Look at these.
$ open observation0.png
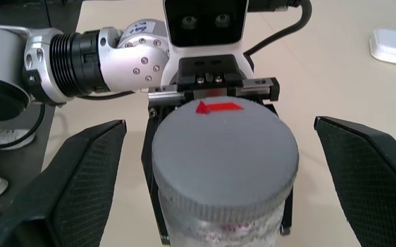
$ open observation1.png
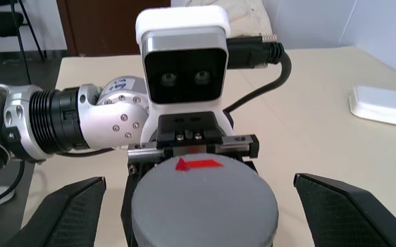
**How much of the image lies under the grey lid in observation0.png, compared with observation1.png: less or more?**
more

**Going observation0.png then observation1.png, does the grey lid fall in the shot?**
yes

